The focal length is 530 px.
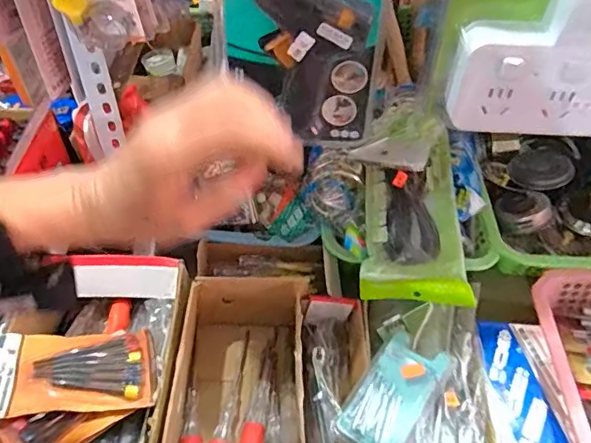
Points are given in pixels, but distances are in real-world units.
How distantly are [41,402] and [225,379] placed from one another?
204 millimetres

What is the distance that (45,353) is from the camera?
1.741 feet

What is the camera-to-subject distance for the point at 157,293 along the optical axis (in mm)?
624

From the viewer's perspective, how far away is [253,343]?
647mm

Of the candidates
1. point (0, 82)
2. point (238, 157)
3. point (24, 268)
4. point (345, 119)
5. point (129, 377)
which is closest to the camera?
point (238, 157)

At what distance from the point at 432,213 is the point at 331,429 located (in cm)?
26.6

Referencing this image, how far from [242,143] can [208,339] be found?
42.0cm

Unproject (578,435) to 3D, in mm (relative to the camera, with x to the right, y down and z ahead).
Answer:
(282, 214, 558)

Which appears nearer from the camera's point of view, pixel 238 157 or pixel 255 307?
pixel 238 157

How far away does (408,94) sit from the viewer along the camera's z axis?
0.726 metres

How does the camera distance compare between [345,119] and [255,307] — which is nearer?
[345,119]

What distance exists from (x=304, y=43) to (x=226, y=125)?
0.143 metres

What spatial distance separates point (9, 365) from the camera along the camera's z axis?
511mm

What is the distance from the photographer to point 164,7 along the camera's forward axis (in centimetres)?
45.1

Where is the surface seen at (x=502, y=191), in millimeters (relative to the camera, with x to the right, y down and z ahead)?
(290, -43, 764)

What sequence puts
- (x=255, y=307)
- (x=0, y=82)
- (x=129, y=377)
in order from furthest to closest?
(x=0, y=82) → (x=255, y=307) → (x=129, y=377)

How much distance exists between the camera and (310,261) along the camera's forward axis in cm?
70.4

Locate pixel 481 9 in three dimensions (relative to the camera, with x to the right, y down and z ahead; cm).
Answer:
(12.9, -14.8, 37.1)

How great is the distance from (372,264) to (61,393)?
1.126 ft

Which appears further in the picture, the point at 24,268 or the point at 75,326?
the point at 75,326

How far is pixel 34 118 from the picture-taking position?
63.2cm

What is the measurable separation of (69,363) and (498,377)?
0.452 m

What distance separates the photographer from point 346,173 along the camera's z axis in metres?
0.645
